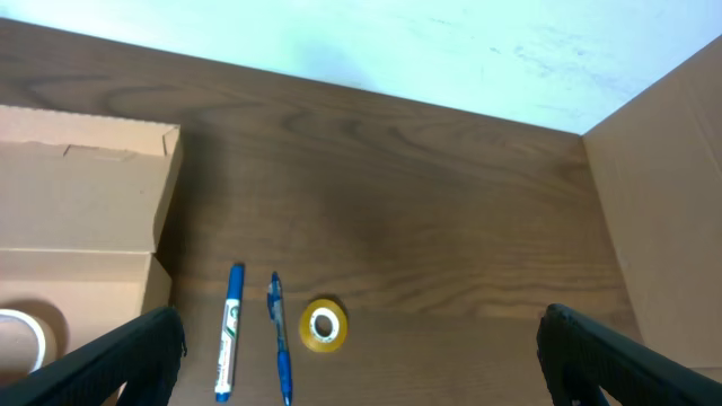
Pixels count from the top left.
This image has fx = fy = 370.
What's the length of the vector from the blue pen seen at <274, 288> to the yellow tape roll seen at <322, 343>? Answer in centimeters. 8.5 centimetres
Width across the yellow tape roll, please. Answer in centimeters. 5.5 centimetres
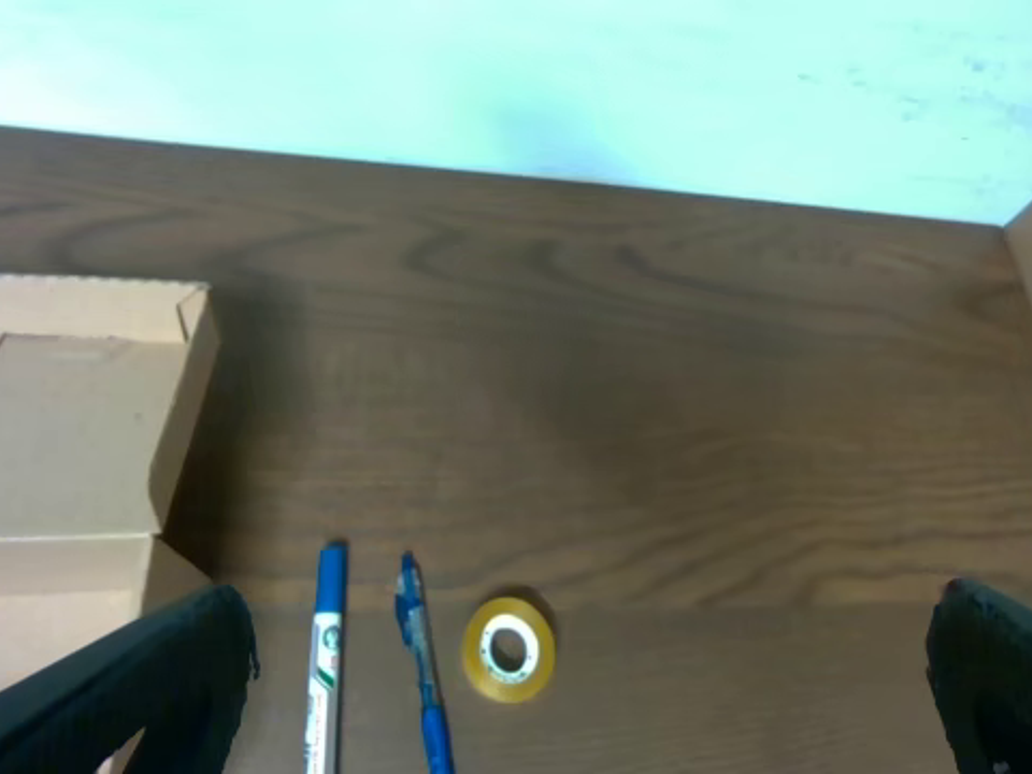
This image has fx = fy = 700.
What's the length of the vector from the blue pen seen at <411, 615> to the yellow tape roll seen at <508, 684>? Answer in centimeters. 7.0 centimetres
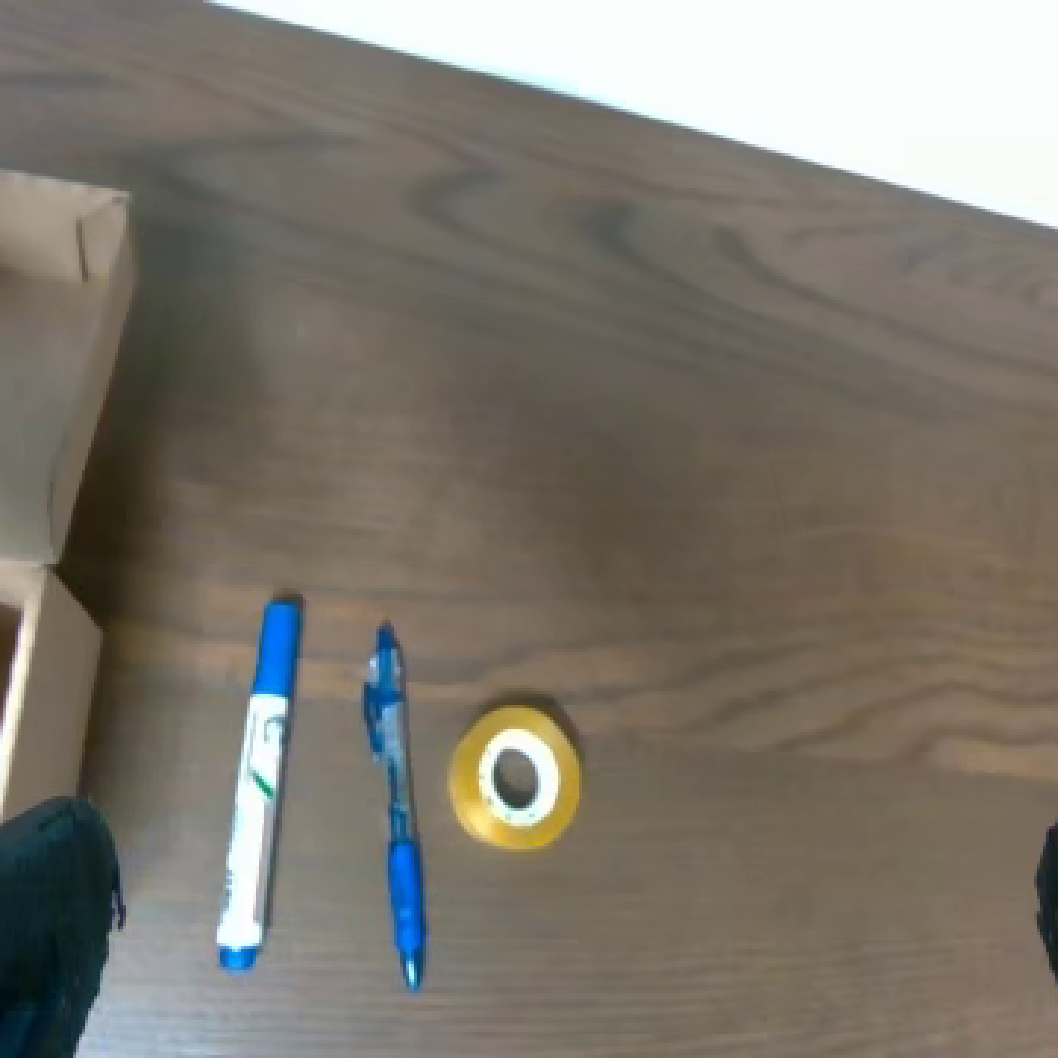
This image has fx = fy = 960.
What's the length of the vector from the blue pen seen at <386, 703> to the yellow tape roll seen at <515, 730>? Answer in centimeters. 5.6 centimetres
